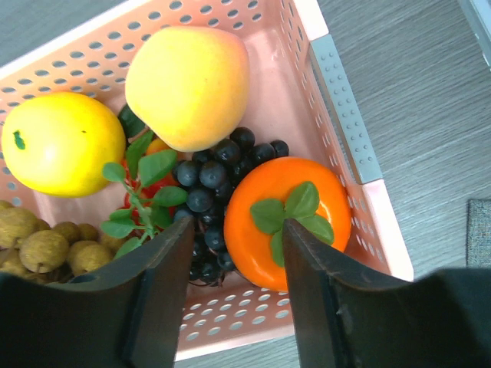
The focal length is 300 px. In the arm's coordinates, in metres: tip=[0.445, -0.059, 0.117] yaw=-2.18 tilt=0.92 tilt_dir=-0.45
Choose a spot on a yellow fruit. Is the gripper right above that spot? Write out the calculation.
Yellow fruit: pixel (60, 137)
Where the gripper would land: (249, 218)
Gap right in the picture ≈ -0.126 m
Gap up in the picture ≈ 0.052 m
Picture right, in the arm's axes = (cos(yaw), sin(yaw)) = (cos(-2.18), sin(-2.18)) = (-0.572, -0.820)
Picture up, in the arm's axes = (-sin(yaw), cos(yaw)) = (0.820, -0.572)
Move = gap right × picture right + gap up × picture up = -0.126 × (-0.572, -0.820) + 0.052 × (0.820, -0.572) = (0.115, 0.074) m
Target = tip + move = (0.445, -0.059) + (0.115, 0.074) = (0.560, 0.015) m
Length of the move = √(0.115² + 0.074²) = 0.137 m
Lined up (within 0.02 m)? 0.137 ≥ 0.02, so no
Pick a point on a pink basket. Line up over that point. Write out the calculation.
Pink basket: pixel (246, 321)
Where the gripper would land: (249, 218)
Gap right in the picture ≈ -0.003 m
Gap up in the picture ≈ -0.066 m
Picture right, in the arm's axes = (cos(yaw), sin(yaw)) = (cos(-2.18), sin(-2.18)) = (-0.572, -0.820)
Picture up, in the arm's axes = (-sin(yaw), cos(yaw)) = (0.820, -0.572)
Move = gap right × picture right + gap up × picture up = -0.003 × (-0.572, -0.820) + (-0.066) × (0.820, -0.572) = (-0.052, 0.040) m
Target = tip + move = (0.445, -0.059) + (-0.052, 0.040) = (0.393, -0.019) m
Length of the move = √((-0.052)² + 0.040²) = 0.066 m
Lined up to begin with (within 0.02 m)? 0.066 ≥ 0.02, so no
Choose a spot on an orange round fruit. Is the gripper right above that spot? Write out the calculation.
Orange round fruit: pixel (273, 179)
Where the gripper would land: (249, 218)
Gap right in the picture ≈ 0.014 m
Gap up in the picture ≈ 0.023 m
Picture right, in the arm's axes = (cos(yaw), sin(yaw)) = (cos(-2.18), sin(-2.18)) = (-0.572, -0.820)
Picture up, in the arm's axes = (-sin(yaw), cos(yaw)) = (0.820, -0.572)
Move = gap right × picture right + gap up × picture up = 0.014 × (-0.572, -0.820) + 0.023 × (0.820, -0.572) = (0.011, -0.025) m
Target = tip + move = (0.445, -0.059) + (0.011, -0.025) = (0.456, -0.084) m
Length of the move = √(0.011² + (-0.025)²) = 0.027 m
Lined up (within 0.02 m)? 0.027 ≥ 0.02, so no
